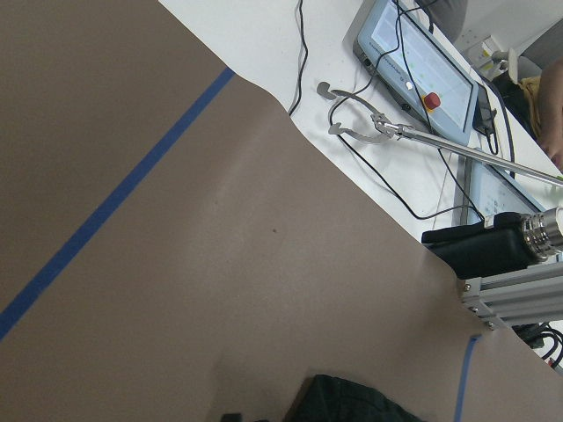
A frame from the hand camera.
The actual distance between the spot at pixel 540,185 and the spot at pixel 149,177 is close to 99.3 cm.
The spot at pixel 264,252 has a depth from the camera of 35.5 cm.
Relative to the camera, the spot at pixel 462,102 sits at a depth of 83.7 cm.
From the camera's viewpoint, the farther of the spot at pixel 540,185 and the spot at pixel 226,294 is the spot at pixel 540,185.
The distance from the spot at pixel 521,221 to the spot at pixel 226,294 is 34.5 cm.
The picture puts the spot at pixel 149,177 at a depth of 31.8 cm.
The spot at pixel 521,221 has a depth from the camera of 45.9 cm.
